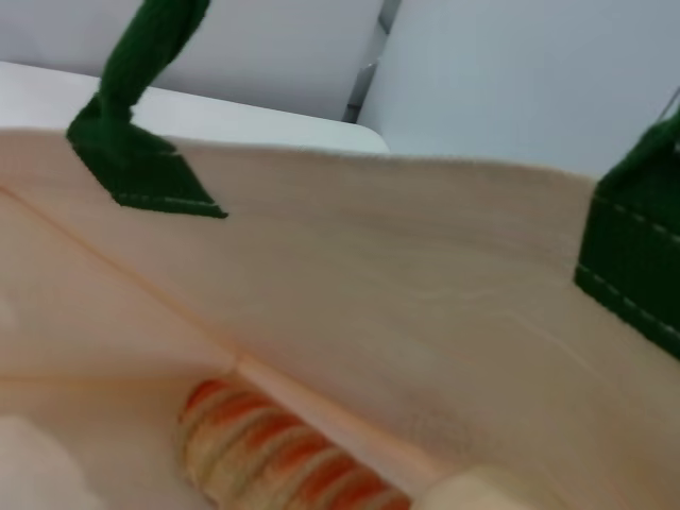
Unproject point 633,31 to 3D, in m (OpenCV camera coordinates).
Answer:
(0.181, -0.143, 0.411)

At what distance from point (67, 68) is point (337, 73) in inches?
10.00

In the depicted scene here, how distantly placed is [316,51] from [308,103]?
0.058 m

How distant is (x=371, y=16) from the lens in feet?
2.055

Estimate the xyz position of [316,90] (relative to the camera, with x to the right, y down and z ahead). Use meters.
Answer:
(-0.032, -0.172, 0.669)

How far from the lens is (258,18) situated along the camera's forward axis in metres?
0.595

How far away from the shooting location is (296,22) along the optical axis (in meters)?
0.609

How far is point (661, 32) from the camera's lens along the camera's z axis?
395 millimetres

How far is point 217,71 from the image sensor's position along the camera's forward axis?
24.26 inches

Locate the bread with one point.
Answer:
[288,457]

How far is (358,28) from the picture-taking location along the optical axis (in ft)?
2.079

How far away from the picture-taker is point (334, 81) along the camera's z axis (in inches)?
26.33

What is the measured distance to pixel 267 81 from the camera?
0.642m
